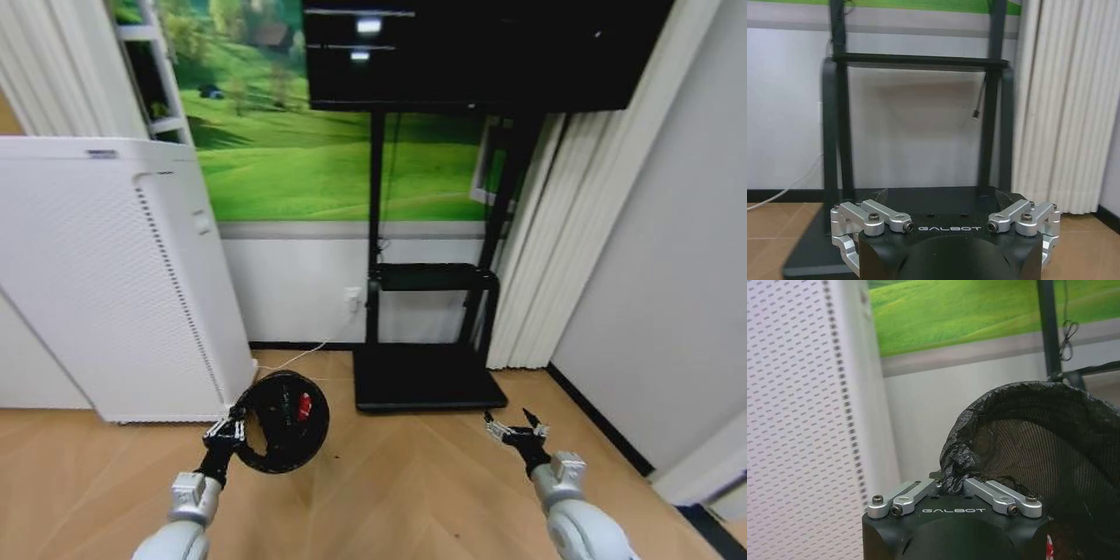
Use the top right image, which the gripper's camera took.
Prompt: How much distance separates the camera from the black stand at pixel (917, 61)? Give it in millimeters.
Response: Looks like 590 mm.

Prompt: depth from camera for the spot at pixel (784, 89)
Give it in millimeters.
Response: 856 mm, roughly.

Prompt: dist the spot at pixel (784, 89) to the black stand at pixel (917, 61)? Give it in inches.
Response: They're about 23.0 in apart.

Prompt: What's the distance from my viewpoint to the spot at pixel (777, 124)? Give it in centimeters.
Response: The depth is 88.9 cm.

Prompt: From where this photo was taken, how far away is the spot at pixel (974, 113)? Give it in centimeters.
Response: 79.6 cm.

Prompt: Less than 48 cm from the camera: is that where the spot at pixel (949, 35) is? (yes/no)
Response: No.

